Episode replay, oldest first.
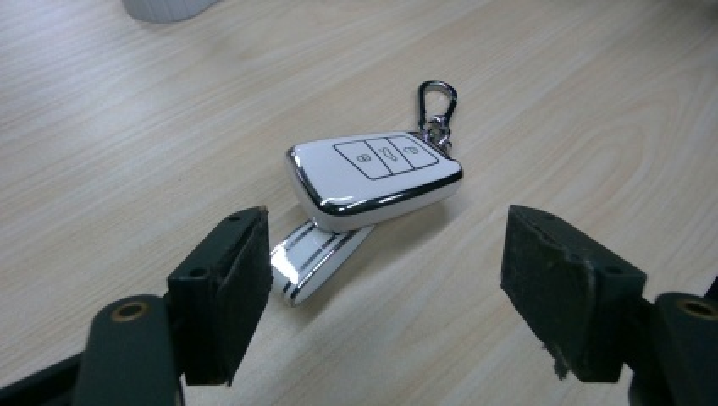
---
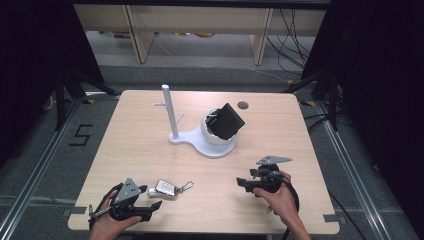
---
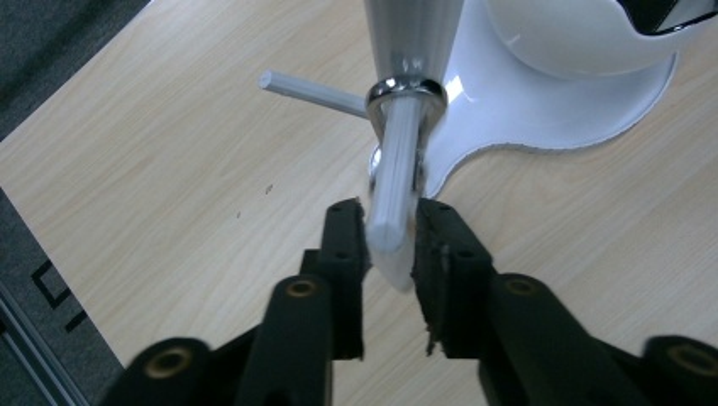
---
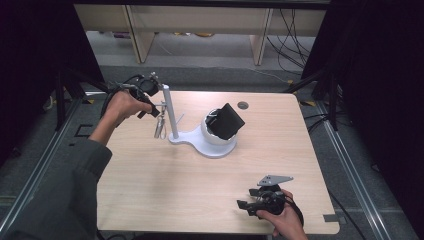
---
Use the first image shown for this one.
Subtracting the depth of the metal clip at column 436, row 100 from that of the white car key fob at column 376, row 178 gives -0.07 metres.
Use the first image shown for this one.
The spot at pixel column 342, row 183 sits 0.13 metres from the camera.
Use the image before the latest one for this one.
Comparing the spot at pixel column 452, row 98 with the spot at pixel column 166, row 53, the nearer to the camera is the spot at pixel column 452, row 98.
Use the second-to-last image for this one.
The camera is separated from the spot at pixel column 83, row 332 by 1.09 metres.
